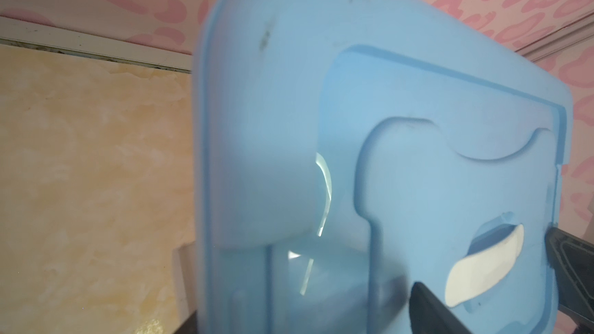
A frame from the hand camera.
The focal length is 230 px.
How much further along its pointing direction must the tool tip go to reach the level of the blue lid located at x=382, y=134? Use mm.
~15 mm

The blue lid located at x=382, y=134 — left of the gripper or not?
No

